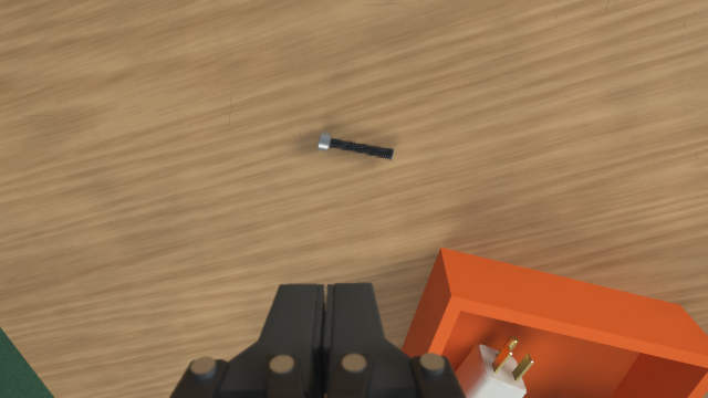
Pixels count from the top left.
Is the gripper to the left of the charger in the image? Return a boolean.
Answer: True
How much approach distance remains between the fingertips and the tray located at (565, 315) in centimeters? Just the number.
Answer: 7.5
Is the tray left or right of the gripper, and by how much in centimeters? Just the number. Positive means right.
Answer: 10.5
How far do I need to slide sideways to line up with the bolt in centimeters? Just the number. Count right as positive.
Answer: 0.7
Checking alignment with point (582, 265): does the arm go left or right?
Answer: right
